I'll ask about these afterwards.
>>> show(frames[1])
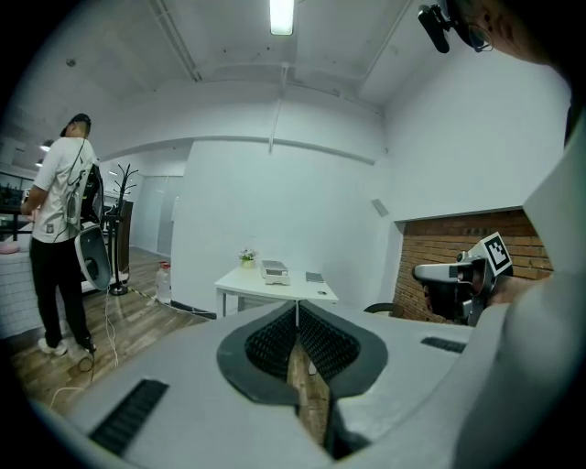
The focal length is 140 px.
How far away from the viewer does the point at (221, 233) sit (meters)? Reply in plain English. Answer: Depth: 1.39m.
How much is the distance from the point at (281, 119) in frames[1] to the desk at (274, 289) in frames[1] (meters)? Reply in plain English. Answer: Looks like 1.81m.
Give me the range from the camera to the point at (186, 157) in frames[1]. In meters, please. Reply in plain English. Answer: The point at (186, 157) in frames[1] sits about 2.75m away.
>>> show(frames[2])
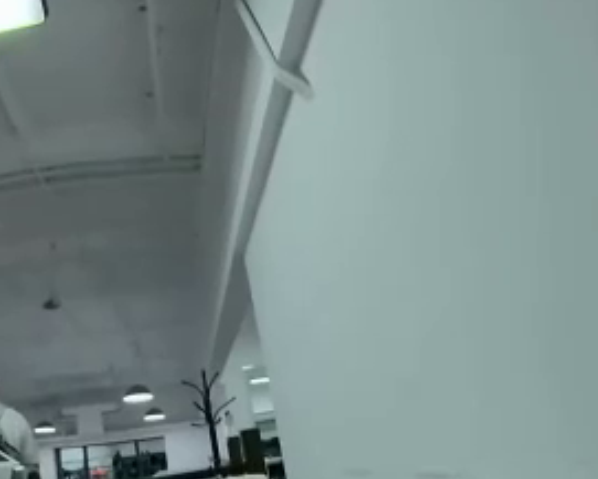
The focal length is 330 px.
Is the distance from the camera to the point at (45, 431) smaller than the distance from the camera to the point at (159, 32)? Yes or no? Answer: No.
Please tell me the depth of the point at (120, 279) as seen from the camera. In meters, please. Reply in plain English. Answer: It's about 4.07m away.
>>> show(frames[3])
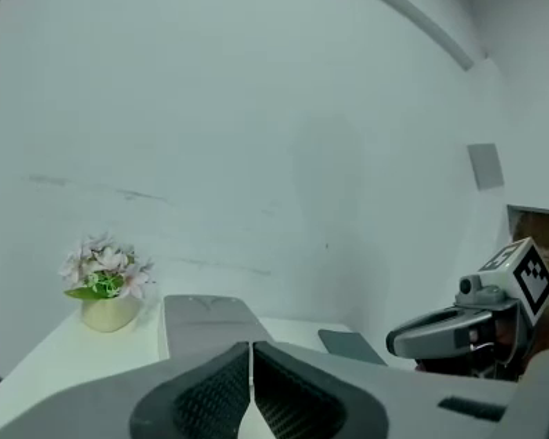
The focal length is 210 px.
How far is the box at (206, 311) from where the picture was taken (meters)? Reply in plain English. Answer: Its depth is about 0.39m.
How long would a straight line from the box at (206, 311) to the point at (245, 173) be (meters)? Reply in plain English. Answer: Roughly 0.36m.
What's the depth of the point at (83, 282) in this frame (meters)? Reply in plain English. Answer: 0.28m, roughly.
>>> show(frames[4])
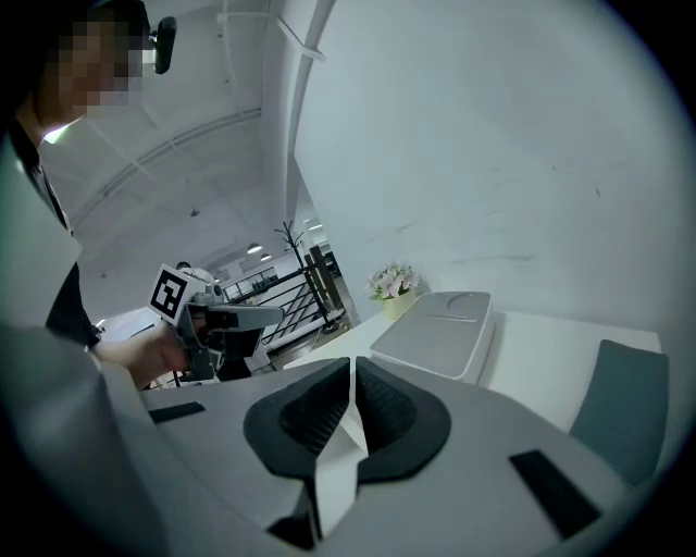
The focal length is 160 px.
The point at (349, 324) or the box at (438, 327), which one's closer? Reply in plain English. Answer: The box at (438, 327) is in front.
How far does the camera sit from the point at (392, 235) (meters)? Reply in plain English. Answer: Close to 0.69m.
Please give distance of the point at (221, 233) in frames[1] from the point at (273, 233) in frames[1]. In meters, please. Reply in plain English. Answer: Estimated: 0.57m.
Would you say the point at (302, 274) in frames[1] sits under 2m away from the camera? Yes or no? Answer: Yes.
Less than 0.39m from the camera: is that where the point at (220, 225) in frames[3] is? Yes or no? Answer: No.
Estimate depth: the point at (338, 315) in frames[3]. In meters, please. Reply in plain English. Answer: Close to 0.69m.
